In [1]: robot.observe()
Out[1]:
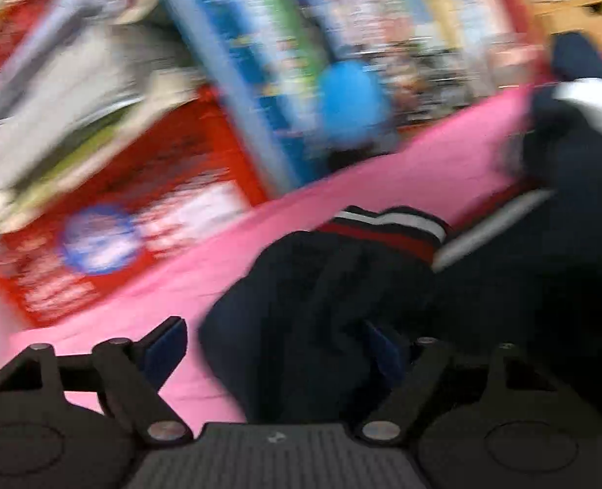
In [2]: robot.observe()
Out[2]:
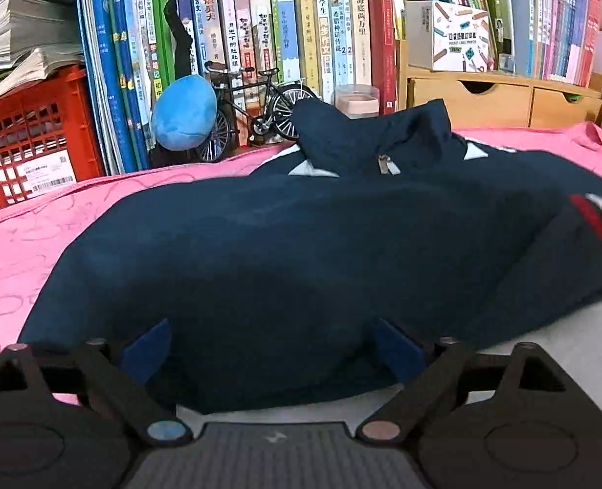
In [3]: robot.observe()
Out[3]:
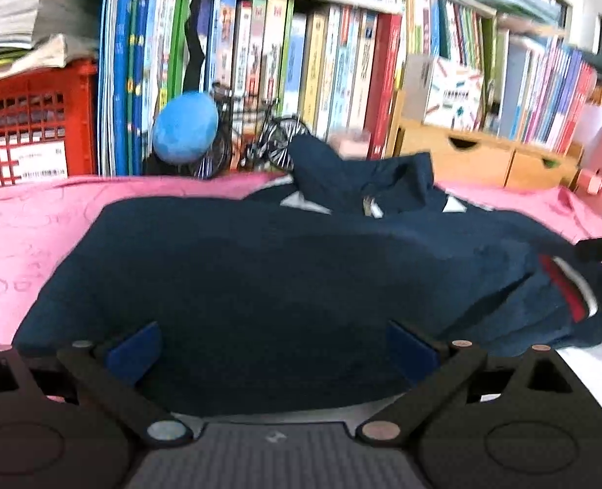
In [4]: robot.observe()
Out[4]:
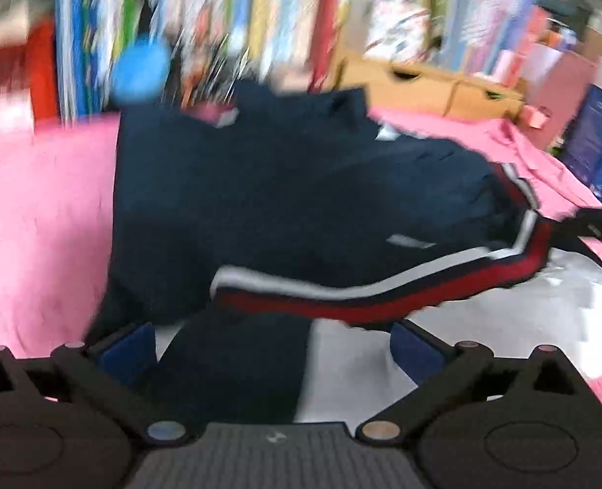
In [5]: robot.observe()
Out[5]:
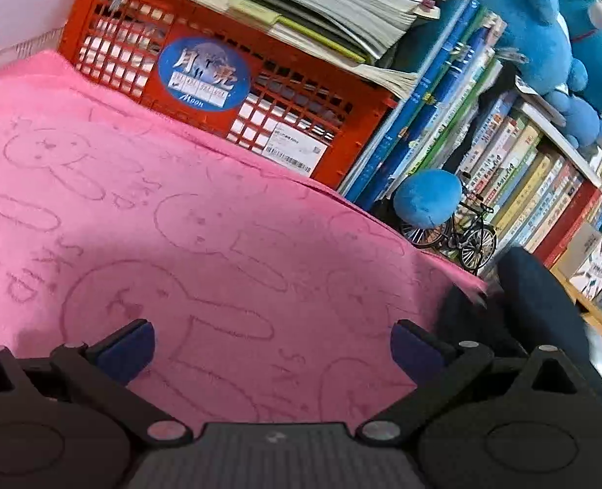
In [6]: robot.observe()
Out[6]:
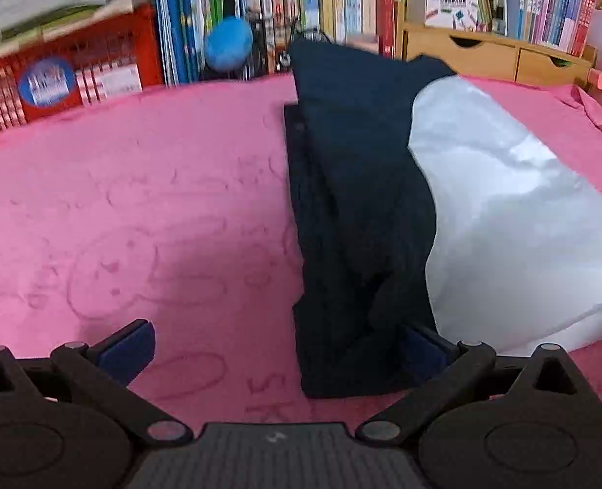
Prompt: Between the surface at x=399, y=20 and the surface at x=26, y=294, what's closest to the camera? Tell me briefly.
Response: The surface at x=26, y=294 is closer.

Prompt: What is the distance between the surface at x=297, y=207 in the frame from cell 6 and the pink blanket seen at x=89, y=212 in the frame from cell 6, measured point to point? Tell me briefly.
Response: Roughly 6.0 inches.

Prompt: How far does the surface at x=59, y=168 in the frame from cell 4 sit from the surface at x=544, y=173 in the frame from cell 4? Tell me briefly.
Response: About 26.2 inches.

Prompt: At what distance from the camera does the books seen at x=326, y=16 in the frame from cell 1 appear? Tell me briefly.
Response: Roughly 11.6 inches.

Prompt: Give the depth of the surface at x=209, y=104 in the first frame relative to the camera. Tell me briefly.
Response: It's roughly 11.1 inches from the lens.

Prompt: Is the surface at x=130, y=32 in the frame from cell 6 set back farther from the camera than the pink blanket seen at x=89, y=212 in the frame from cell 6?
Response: yes

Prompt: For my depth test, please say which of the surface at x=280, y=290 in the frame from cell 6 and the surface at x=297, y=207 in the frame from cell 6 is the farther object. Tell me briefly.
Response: The surface at x=297, y=207 in the frame from cell 6 is further.

